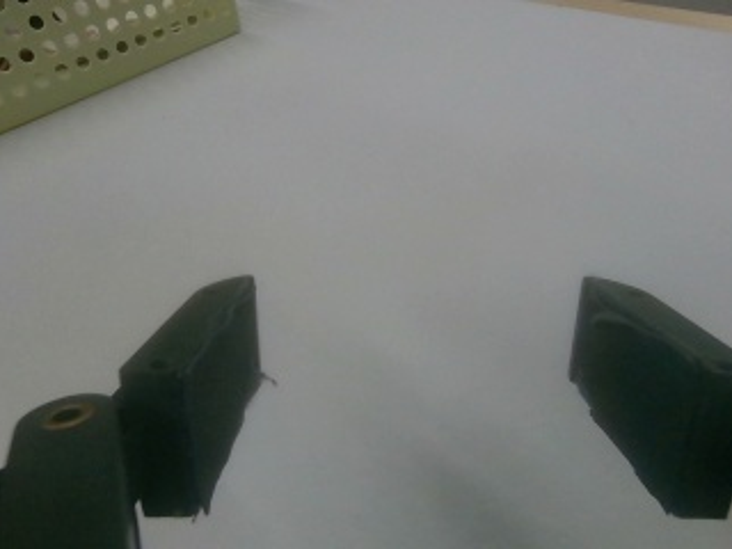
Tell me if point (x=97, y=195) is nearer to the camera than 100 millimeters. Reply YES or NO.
NO
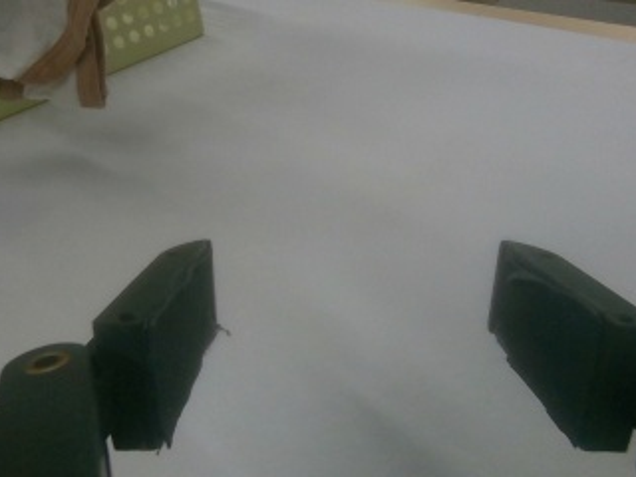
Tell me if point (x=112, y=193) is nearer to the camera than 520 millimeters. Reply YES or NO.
YES
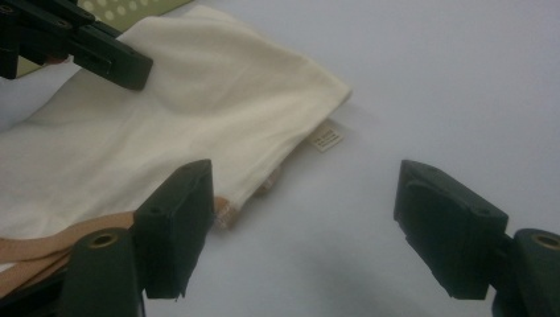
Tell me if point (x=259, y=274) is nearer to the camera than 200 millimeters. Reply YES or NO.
YES
